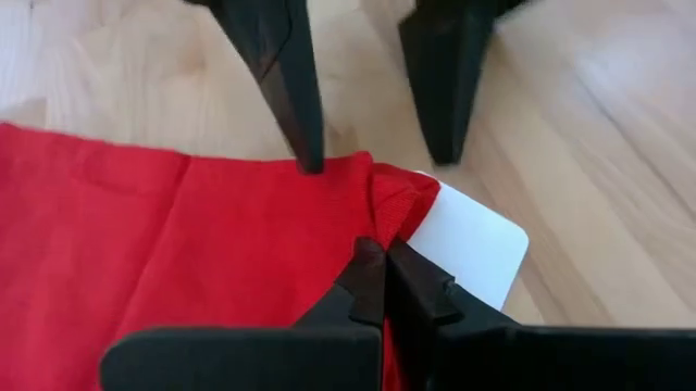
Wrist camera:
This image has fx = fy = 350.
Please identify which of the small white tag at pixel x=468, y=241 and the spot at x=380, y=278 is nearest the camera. spot at x=380, y=278
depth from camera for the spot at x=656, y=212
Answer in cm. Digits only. 13.5
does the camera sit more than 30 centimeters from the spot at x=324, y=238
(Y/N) N
